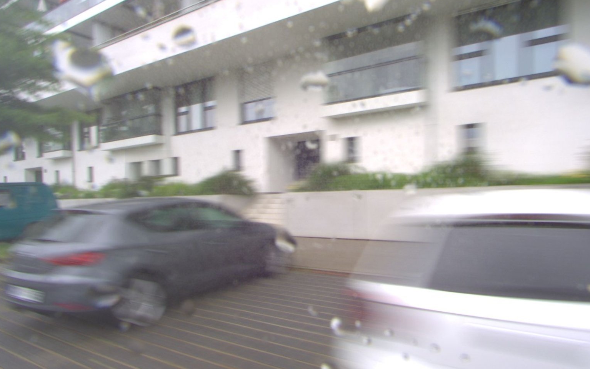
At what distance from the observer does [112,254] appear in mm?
4177

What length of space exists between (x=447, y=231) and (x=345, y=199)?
853 cm

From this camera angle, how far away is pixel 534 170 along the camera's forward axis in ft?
32.6

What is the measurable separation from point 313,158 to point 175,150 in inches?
274

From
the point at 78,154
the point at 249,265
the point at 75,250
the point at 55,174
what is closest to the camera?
the point at 75,250

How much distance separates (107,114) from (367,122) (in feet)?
53.0

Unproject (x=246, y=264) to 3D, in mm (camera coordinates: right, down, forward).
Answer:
(-747, 1193, 5892)

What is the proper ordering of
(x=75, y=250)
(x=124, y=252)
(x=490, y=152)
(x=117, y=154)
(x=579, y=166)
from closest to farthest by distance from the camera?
(x=75, y=250)
(x=124, y=252)
(x=579, y=166)
(x=490, y=152)
(x=117, y=154)

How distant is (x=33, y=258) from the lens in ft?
13.6

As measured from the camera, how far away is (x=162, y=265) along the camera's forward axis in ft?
15.4

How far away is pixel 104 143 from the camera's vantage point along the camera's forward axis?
21.5 meters

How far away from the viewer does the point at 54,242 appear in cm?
402

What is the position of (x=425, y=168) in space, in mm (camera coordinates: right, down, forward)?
(3494, -402, 9941)

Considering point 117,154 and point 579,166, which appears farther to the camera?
point 117,154

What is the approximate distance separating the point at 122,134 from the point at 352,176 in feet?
48.5

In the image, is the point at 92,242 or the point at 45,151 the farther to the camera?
the point at 45,151

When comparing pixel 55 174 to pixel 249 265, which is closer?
pixel 249 265

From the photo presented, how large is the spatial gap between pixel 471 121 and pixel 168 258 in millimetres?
9533

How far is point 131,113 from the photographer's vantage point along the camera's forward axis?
20.5 meters

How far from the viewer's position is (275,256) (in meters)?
6.56

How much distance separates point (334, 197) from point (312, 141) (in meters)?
6.74

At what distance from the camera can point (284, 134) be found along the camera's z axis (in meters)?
15.2

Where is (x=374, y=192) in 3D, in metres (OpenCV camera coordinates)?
(2.12, 0.21, 9.97)
